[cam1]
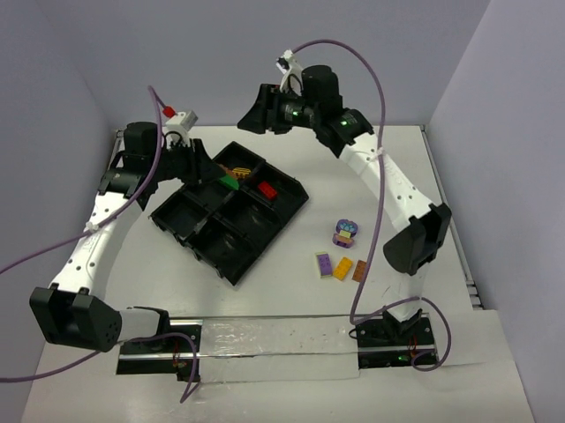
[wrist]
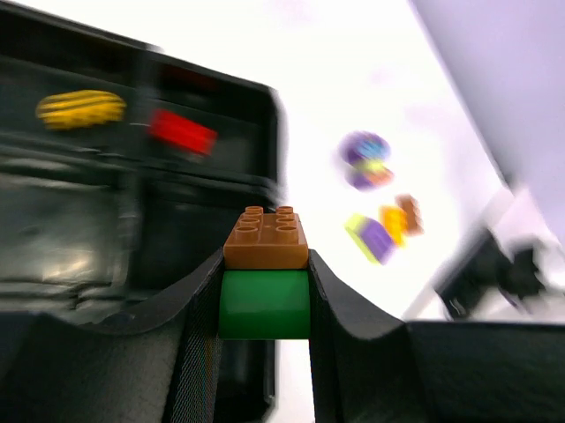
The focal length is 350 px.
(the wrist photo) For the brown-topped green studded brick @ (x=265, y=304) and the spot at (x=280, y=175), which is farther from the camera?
The spot at (x=280, y=175) sits farther back.

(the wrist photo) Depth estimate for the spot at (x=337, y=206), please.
51.4cm.

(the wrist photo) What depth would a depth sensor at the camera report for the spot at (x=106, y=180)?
Depth: 33.1cm.

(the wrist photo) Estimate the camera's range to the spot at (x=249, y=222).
Around 14.6cm.

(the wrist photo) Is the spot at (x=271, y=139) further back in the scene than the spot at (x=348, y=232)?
No.

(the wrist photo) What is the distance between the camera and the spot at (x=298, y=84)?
Approximately 51.8cm.

